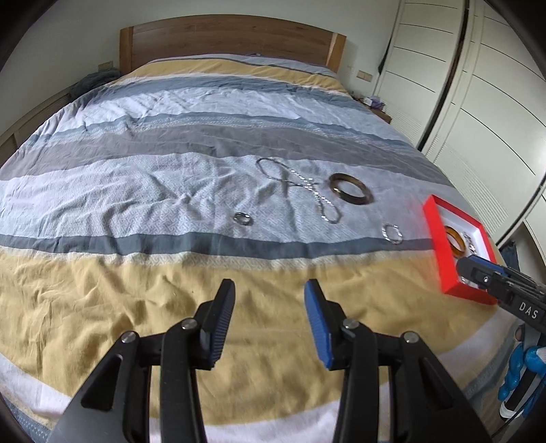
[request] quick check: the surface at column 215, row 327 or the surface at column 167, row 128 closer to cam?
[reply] surface at column 215, row 327
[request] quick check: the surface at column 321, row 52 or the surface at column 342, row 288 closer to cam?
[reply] surface at column 342, row 288
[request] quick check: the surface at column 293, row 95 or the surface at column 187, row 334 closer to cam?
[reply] surface at column 187, row 334
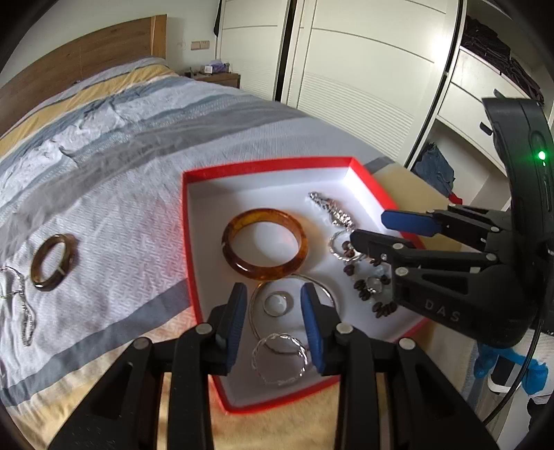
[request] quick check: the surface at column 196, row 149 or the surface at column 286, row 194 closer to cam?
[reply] surface at column 286, row 194
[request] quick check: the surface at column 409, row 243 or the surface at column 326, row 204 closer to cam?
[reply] surface at column 409, row 243
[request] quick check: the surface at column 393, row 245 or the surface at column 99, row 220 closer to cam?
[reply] surface at column 393, row 245
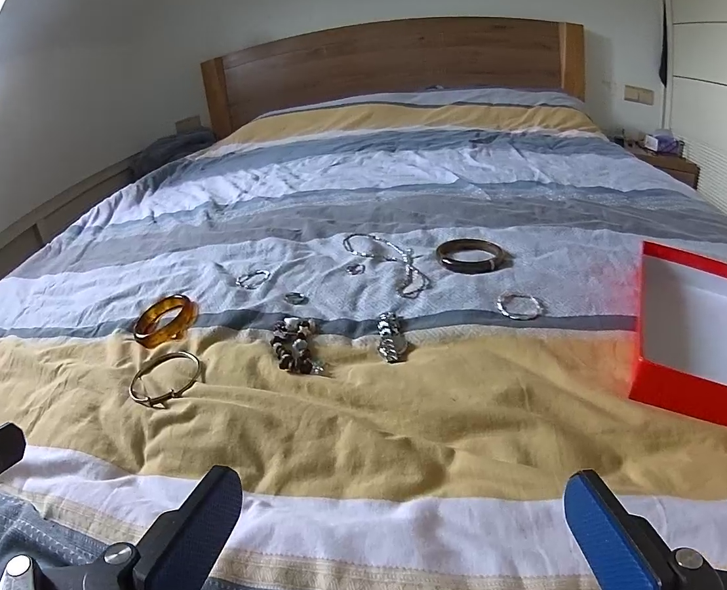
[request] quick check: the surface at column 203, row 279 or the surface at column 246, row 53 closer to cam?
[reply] surface at column 203, row 279
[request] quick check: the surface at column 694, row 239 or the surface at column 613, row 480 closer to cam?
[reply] surface at column 613, row 480
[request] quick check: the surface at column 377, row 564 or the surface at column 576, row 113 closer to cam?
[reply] surface at column 377, row 564
